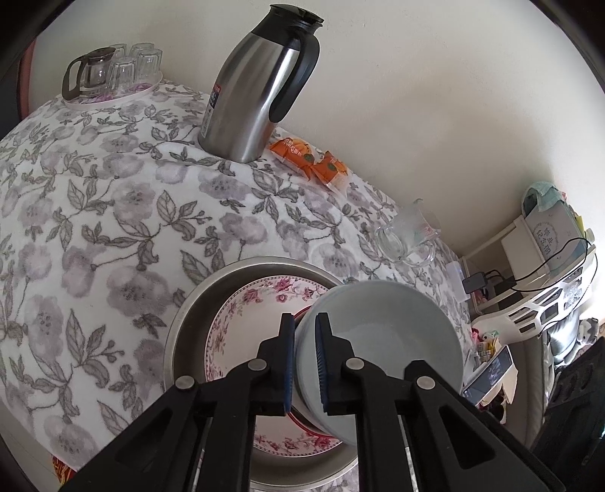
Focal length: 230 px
- Report the point-to-point distance between the plate seen at (242, 326) and the steel jug seen at (257, 95).
- about 29.9 cm
- Estimate how far from the lens pixel (191, 275) is.
- about 24.1 cm
- How far back from the lens is the plate seen at (242, 326)?
- about 21.2 cm
- dist pixel (290, 263) to pixel (460, 399)?
- about 20.8 cm
- What's the depth of the steel jug seen at (257, 95) in this frame?
- about 26.2 cm
